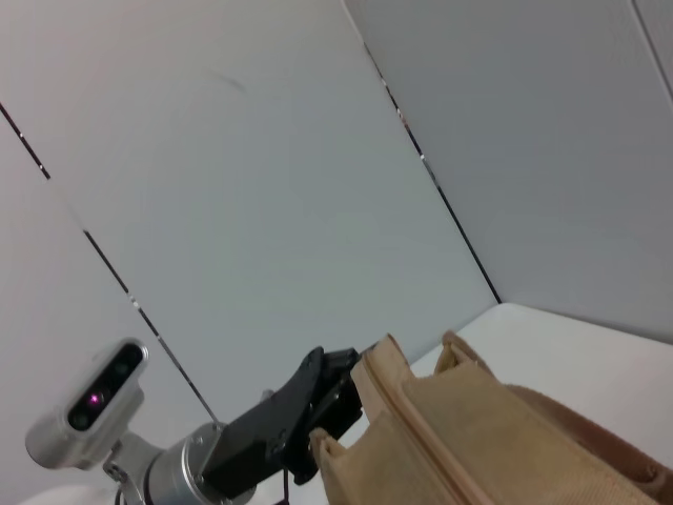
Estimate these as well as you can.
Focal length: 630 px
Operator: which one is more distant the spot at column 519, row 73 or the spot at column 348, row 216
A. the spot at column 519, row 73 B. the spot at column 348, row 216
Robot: B
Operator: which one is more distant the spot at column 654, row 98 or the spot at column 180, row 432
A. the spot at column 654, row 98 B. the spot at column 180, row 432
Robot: B
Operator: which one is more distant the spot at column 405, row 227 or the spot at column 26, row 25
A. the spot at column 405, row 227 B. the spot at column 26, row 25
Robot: A
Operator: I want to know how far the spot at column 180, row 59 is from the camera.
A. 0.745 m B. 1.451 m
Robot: A
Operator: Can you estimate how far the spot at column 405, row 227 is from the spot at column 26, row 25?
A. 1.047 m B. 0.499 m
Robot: B
